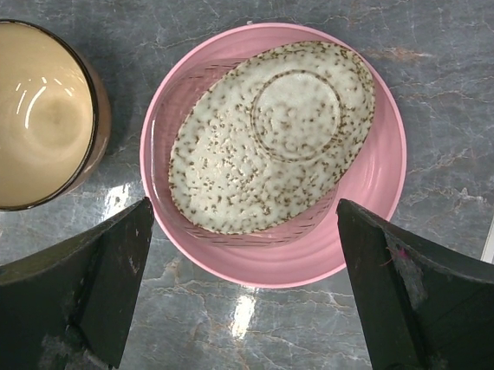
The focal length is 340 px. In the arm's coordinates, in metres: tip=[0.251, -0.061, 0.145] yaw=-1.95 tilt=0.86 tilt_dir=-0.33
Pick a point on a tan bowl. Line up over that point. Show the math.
Tan bowl: at (43, 116)
Where the gripper would land: (254, 189)
Gap right in the image ~ -0.177 m
Gap up in the image ~ 0.061 m
Image right, in the arm's axes = (cos(yaw), sin(yaw)) = (cos(-1.95), sin(-1.95)) = (-0.370, -0.929)
Image up, in the arm's axes = (-sin(yaw), cos(yaw)) = (0.929, -0.370)
Move = gap right * image right + gap up * image up = -0.177 * (-0.370, -0.929) + 0.061 * (0.929, -0.370) = (0.122, 0.142) m
Target = tip + move = (0.251, -0.061) + (0.122, 0.142) = (0.373, 0.081) m
Length of the move = sqrt(0.122**2 + 0.142**2) = 0.187 m
Lined up already (within 0.02 m)? 0.187 >= 0.02, so no
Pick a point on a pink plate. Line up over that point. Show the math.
Pink plate: at (373, 183)
Where the gripper would land: (254, 189)
Gap right in the image ~ 0.093 m
Gap up in the image ~ 0.004 m
Image right, in the arm's axes = (cos(yaw), sin(yaw)) = (cos(-1.95), sin(-1.95)) = (-0.370, -0.929)
Image up, in the arm's axes = (-sin(yaw), cos(yaw)) = (0.929, -0.370)
Move = gap right * image right + gap up * image up = 0.093 * (-0.370, -0.929) + 0.004 * (0.929, -0.370) = (-0.031, -0.088) m
Target = tip + move = (0.251, -0.061) + (-0.031, -0.088) = (0.220, -0.149) m
Length of the move = sqrt((-0.031)**2 + (-0.088)**2) = 0.093 m
Lined up already (within 0.02 m)? 0.093 >= 0.02, so no
